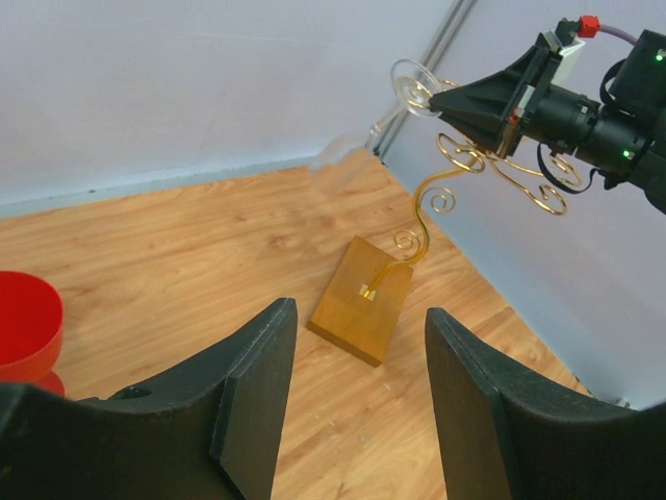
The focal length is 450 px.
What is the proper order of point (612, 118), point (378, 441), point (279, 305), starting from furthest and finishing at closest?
point (378, 441) > point (612, 118) > point (279, 305)

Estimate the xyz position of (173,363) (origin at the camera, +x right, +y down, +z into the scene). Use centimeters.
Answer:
(-18.7, 13.3, 53.8)

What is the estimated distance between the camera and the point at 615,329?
2.576 feet

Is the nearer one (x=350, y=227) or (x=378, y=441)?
(x=378, y=441)

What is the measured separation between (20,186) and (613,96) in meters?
0.695

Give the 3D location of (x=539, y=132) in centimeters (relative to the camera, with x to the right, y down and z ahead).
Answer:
(20.5, -11.6, 43.3)

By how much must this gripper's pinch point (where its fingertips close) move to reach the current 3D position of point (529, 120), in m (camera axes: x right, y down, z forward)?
(0.178, -0.143, 0.266)

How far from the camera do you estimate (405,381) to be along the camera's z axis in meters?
0.647

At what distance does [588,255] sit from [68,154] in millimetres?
842

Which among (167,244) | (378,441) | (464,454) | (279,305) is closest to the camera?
(464,454)

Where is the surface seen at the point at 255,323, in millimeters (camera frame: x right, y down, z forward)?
(-20, 20, 121)

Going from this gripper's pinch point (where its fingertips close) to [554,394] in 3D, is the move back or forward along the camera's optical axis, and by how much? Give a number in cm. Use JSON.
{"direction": "back", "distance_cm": 7.6}

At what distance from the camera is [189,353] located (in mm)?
554

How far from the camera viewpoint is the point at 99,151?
2.068ft

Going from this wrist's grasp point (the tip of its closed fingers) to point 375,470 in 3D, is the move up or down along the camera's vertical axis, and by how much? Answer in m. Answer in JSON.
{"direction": "down", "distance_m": 0.250}

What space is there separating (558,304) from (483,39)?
0.530 metres

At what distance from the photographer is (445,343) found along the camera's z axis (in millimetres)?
107

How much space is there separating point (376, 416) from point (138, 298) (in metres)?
0.341

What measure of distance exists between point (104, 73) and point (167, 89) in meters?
0.083

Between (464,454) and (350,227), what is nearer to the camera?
(464,454)

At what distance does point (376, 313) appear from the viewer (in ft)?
2.249

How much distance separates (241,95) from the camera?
70.6 centimetres

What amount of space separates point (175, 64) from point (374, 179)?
1.542ft

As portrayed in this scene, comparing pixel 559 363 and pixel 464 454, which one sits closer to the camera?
pixel 464 454

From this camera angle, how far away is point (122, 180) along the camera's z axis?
0.691 meters

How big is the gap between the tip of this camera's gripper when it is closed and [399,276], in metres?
0.617

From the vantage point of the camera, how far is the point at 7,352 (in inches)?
15.80
